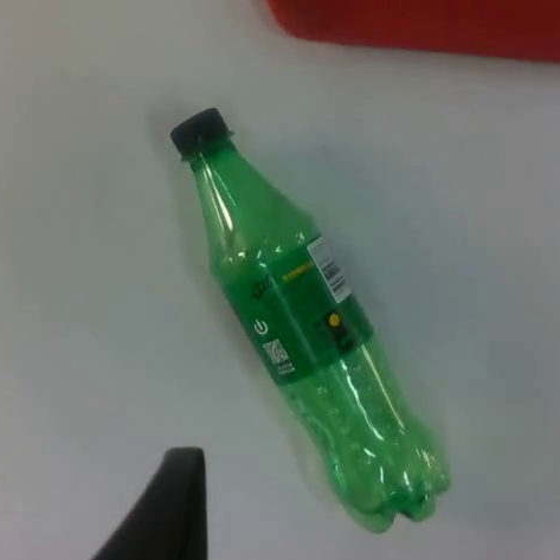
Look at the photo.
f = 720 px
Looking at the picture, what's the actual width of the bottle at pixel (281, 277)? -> ~5.7 cm
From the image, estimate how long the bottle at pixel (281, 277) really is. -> ~24.6 cm
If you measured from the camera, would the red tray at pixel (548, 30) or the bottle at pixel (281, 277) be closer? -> the bottle
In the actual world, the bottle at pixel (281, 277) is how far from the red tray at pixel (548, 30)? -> ~26.5 cm
